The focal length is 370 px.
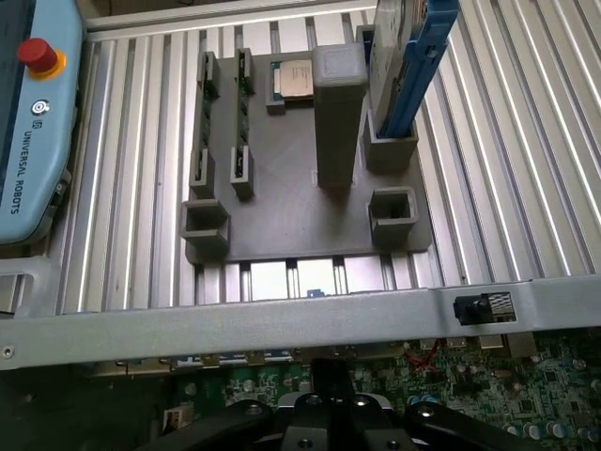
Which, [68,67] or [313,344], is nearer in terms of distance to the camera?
[313,344]

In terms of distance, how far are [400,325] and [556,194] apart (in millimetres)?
278

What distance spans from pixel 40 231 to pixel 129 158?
10.0 centimetres

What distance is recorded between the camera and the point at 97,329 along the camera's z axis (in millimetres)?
129

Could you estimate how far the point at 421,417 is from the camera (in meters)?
0.100

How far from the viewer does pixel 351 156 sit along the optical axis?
0.278 m

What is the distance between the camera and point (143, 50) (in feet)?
1.321

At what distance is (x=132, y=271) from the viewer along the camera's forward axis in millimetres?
315

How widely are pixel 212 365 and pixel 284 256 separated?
0.150 meters

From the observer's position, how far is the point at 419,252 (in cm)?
30.6

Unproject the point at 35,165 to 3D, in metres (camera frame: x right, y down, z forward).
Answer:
(-0.227, -0.055, 0.314)

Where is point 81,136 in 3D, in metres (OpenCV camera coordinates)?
(-0.218, -0.093, 0.366)

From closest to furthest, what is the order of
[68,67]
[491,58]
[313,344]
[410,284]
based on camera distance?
1. [313,344]
2. [410,284]
3. [68,67]
4. [491,58]

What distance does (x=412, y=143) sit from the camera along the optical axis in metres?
0.297

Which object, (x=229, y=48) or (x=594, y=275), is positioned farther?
(x=229, y=48)

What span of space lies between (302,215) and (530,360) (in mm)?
199

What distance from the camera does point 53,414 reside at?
0.511 feet

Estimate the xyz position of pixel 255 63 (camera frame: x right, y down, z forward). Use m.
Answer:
(-0.045, -0.171, 0.377)

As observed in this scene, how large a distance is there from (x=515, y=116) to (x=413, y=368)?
0.257 m

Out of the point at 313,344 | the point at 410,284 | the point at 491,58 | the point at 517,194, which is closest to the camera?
the point at 313,344

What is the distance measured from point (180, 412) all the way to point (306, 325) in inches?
6.49

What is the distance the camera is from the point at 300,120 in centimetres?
35.1

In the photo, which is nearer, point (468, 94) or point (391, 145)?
point (391, 145)
